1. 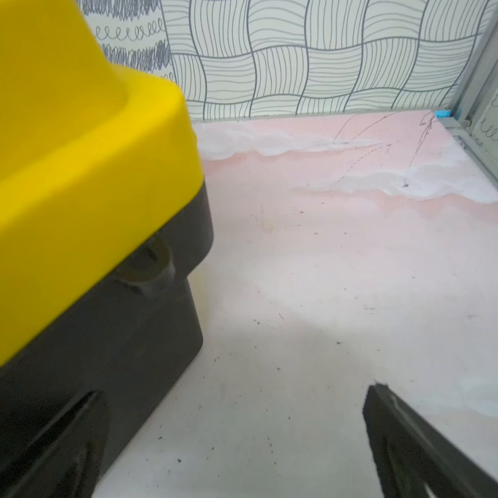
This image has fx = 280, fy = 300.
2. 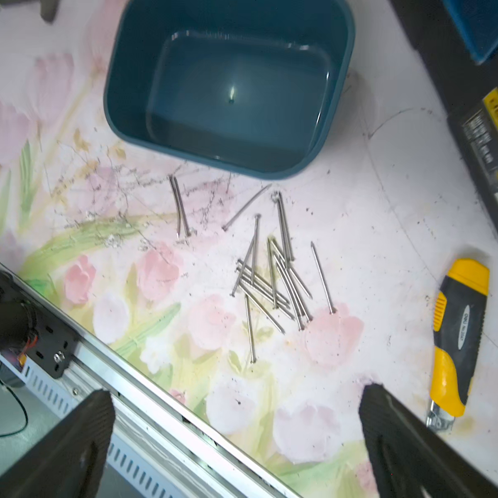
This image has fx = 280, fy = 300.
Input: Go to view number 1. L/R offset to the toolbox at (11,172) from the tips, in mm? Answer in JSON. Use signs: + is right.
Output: {"right_mm": -44}
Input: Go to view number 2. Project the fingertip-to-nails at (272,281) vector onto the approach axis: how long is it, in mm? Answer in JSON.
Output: {"value_mm": 203}
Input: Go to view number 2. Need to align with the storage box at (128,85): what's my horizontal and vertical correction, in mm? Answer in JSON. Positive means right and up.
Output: {"right_mm": -127, "up_mm": 96}
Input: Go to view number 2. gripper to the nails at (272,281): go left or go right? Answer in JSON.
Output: {"value": "right"}
